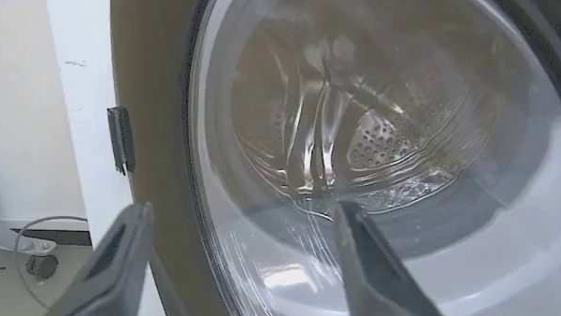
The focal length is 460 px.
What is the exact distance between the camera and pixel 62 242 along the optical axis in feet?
3.468

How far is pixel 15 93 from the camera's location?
96.8 cm

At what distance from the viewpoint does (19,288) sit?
3.122 feet

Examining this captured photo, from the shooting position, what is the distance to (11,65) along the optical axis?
947 millimetres

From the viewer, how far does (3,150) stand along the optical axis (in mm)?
1020

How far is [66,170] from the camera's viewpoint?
3.387 feet
